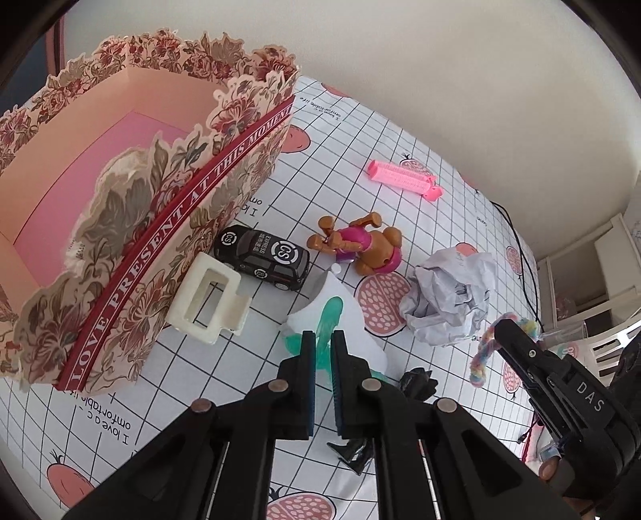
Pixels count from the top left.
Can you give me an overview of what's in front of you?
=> I'm looking at a table with a white grid-patterned cloth decorated with fruit, and an open floral box stands on the left. Scattered across the cloth are a black toy car, a brown stuffed toy, a pink plastic item, crumpled paper and a few other small things. Black gripper fingers reach in from the bottom, and part of a white chair shows on the right.
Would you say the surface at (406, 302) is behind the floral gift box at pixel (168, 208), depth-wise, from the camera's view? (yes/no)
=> yes
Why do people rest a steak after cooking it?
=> Resting lets the juices settle back through the meat, so less runs out when it's cut.
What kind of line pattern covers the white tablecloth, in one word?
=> Grid
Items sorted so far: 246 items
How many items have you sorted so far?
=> 246 items.
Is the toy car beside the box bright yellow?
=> No, it's black.
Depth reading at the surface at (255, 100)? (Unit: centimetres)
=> 10.6 cm
